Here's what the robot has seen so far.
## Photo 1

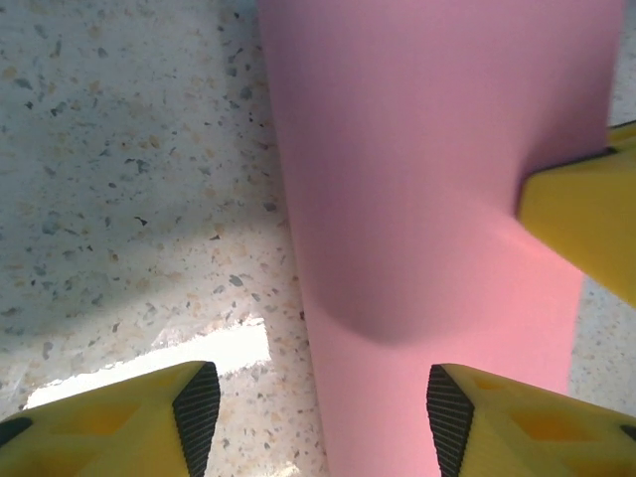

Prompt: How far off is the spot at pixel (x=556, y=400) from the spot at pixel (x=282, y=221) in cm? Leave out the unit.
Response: 8.8

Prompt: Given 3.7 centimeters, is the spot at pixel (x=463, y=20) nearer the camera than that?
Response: No

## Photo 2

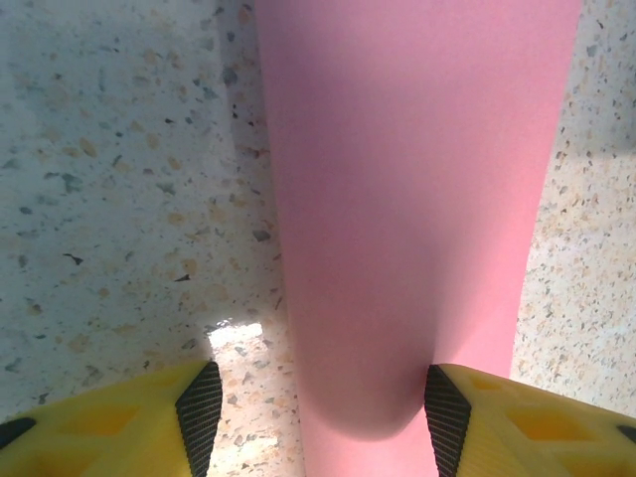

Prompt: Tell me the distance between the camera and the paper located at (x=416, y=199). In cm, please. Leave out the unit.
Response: 9.8

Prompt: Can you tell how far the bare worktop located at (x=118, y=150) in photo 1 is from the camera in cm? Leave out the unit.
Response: 10.1

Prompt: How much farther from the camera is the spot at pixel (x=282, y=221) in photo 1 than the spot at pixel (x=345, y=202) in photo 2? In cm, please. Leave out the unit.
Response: 3.5

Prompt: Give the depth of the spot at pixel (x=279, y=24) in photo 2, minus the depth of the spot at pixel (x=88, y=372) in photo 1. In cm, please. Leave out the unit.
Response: -3.3

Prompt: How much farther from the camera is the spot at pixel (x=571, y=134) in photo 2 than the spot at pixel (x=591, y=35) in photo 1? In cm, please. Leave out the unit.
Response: 3.4

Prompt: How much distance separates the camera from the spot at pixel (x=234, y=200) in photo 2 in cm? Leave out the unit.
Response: 8.5

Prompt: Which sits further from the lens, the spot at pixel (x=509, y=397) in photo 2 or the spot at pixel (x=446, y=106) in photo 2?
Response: spot at pixel (x=446, y=106) in photo 2

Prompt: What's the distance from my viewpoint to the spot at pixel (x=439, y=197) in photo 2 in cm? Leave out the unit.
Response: 10.1

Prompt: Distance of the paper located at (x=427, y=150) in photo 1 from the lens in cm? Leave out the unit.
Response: 8.8

